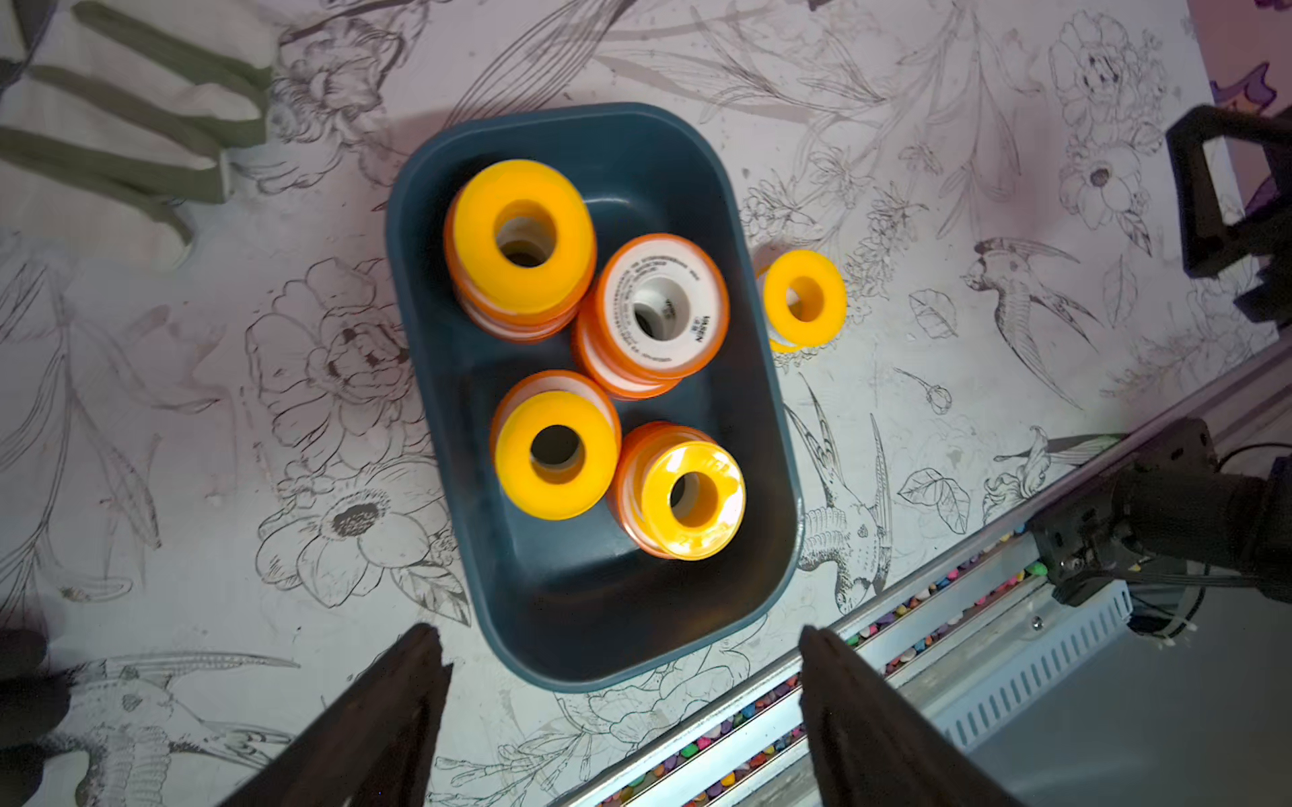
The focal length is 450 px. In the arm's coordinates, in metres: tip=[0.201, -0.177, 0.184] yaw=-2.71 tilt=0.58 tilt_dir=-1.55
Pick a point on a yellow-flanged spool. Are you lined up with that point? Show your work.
Yellow-flanged spool: at (666, 483)
Going straight down, the gripper lands at: (561, 524)
Error right in the image ≈ 0.053 m
Error up in the image ≈ 0.017 m
Image right, in the arm's axes = (cos(yaw), sin(yaw)) = (cos(-2.71), sin(-2.71)) = (-0.908, -0.418)
Image up, in the arm's axes = (-sin(yaw), cos(yaw)) = (0.418, -0.908)
Move = error right · image right + error up · image up = 0.053 · (-0.908, -0.418) + 0.017 · (0.418, -0.908) = (-0.041, -0.038) m
New position = tip + move = (0.201, -0.177) + (-0.041, -0.038) = (0.160, -0.215) m
Length of the move = √((-0.041)² + (-0.038)²) = 0.056 m
Lined up (within 0.02 m)? 0.056 ≥ 0.02, so no
